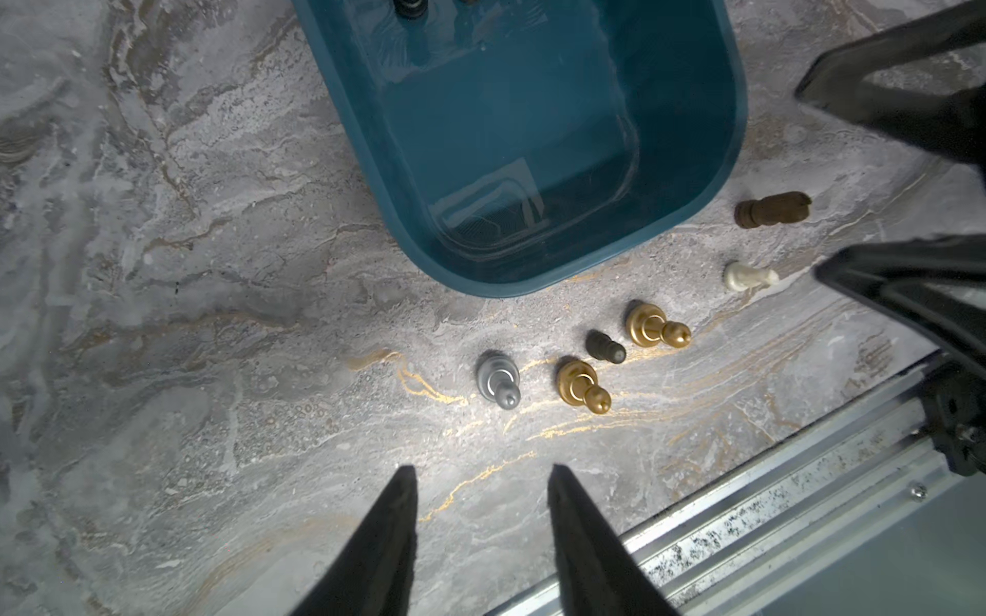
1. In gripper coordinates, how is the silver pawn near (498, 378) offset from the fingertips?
Right by 0.7 cm / down by 3.7 cm / forward by 8.6 cm.
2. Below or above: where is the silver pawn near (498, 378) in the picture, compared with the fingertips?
Above.
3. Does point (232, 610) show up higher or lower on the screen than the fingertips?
Lower.
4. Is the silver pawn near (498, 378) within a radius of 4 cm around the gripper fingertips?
No.
